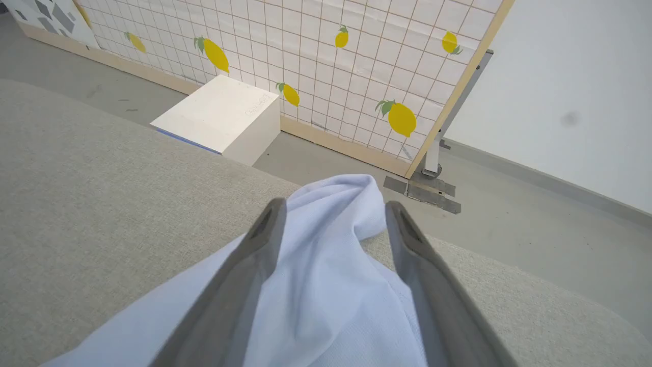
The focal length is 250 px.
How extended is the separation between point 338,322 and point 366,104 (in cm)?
60.9

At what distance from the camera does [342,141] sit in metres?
0.820

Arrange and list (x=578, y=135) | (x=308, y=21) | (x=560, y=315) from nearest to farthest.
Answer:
(x=560, y=315) < (x=308, y=21) < (x=578, y=135)

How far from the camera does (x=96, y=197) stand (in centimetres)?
25.0

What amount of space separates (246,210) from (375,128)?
553 millimetres

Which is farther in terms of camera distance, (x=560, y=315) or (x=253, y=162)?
(x=253, y=162)

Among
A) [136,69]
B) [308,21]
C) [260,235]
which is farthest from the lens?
[136,69]

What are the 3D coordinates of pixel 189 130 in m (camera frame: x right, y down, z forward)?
(-0.356, -0.136, 0.648)

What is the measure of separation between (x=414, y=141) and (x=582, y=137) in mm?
487

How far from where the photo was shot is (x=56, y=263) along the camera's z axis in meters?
0.202

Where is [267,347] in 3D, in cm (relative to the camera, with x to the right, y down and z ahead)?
(-4.3, 12.2, 18.2)

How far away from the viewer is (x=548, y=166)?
79.2 centimetres

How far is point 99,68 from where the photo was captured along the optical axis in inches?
38.97

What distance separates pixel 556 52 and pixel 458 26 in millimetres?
309

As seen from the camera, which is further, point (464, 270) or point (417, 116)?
point (417, 116)

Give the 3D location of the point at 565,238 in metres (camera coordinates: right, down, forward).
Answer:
(0.786, 0.182, 0.792)

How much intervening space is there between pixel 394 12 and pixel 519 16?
1.031 ft

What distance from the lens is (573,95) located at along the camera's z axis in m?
0.628

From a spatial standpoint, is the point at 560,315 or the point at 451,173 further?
the point at 451,173

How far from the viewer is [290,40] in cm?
64.1

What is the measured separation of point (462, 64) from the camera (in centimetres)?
53.5

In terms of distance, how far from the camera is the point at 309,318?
184 millimetres

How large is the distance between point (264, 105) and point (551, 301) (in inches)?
29.10
